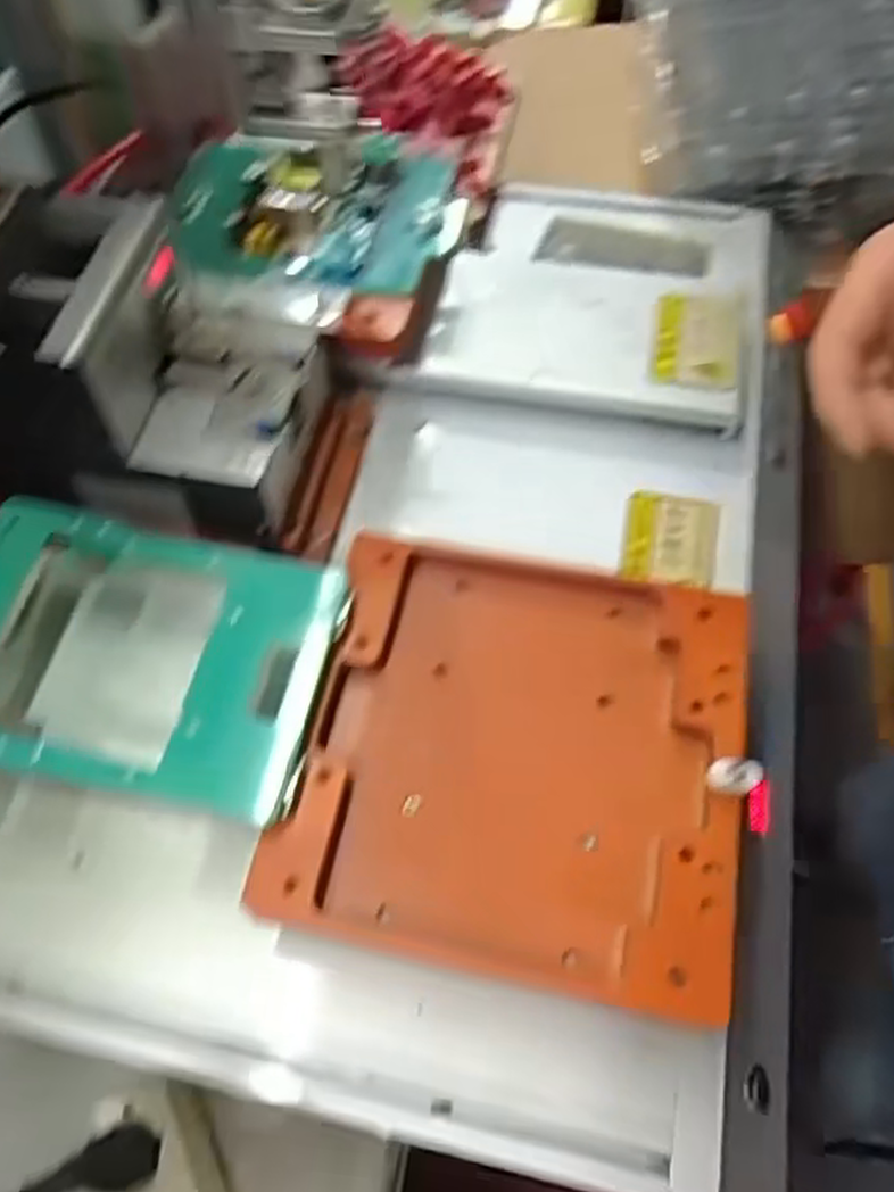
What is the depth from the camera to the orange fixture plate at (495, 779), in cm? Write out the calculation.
Edges: (250, 861), (734, 960)
Actual size across the line of sight ≈ 22.9 cm
Size in the image = √((734 − 250)² + (960 − 861)²) = 494 px
Focal length ≈ 880 px
Distance from the camera = focal length × actual size ÷ size in the image = 880 × 22.9 ÷ 494 = 40.8 cm
